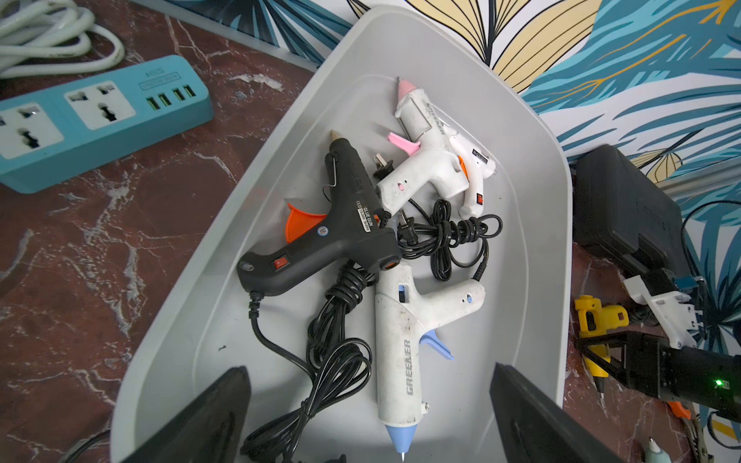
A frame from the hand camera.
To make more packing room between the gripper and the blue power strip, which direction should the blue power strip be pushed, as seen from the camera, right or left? left
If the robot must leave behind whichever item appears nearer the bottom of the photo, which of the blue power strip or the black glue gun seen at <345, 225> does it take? the blue power strip
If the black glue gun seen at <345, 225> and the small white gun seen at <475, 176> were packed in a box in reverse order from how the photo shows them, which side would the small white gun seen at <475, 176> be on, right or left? left
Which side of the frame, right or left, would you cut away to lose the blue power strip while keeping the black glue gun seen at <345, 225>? left
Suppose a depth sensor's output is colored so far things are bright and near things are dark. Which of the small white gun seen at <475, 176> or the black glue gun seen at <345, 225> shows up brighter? the small white gun
